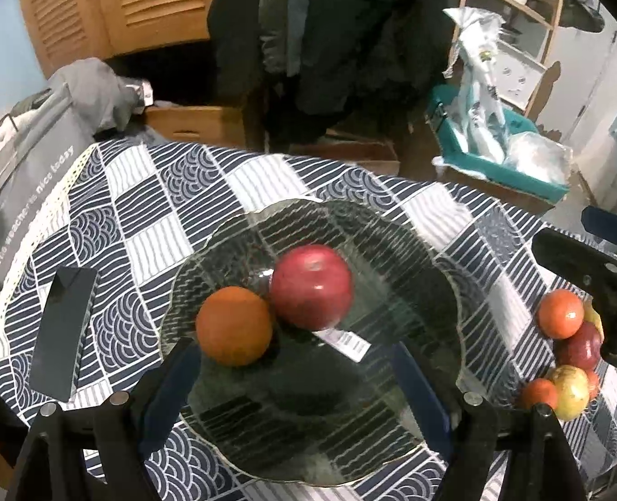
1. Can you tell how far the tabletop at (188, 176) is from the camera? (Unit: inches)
12.7
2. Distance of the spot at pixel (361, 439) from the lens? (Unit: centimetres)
19.6
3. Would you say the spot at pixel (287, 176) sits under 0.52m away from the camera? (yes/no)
Yes
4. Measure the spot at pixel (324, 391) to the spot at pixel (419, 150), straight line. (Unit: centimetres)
55.5
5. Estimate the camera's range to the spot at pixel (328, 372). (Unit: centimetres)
22.9
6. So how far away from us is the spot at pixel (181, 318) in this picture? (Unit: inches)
8.6
